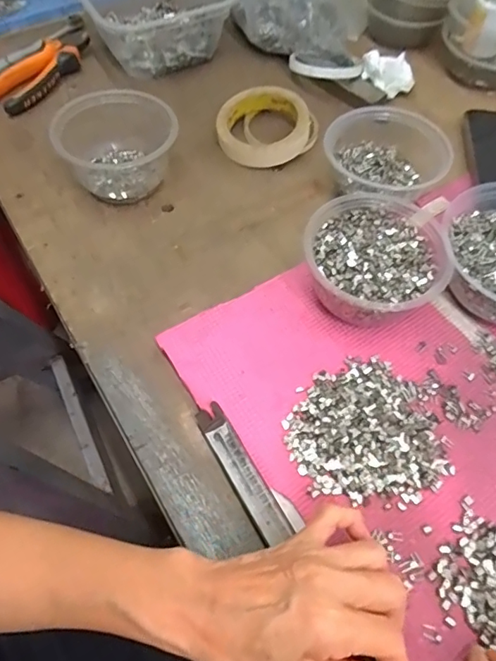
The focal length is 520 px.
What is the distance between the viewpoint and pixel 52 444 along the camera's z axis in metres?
1.038

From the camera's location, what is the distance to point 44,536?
0.319 metres

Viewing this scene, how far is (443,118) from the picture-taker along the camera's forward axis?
23.63 inches

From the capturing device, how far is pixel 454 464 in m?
0.377

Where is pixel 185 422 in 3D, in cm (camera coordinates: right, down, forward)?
(-4.9, 7.2, 40.3)

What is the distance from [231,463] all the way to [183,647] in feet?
0.405

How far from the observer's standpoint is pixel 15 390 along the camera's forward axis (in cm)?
114.5

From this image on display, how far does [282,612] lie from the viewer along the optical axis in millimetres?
266

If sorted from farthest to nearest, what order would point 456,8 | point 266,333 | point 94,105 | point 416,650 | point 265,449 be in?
1. point 456,8
2. point 94,105
3. point 266,333
4. point 265,449
5. point 416,650

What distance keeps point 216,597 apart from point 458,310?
1.013ft

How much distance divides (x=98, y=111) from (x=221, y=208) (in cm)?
15.1

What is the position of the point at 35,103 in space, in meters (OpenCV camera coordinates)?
(-0.239, -0.255, 0.580)

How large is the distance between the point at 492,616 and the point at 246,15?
2.142 ft

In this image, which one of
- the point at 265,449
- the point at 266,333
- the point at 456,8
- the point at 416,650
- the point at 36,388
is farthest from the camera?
the point at 36,388

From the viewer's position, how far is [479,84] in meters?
0.612

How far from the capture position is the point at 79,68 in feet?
2.004

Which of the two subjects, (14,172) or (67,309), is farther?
(14,172)

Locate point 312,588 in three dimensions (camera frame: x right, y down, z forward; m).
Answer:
(0.034, 0.136, 0.272)

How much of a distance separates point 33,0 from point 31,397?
76.4cm

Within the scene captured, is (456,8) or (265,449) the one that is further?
(456,8)

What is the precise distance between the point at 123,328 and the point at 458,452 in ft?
0.940

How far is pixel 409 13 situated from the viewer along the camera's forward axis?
62.9 centimetres

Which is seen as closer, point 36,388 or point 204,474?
point 204,474
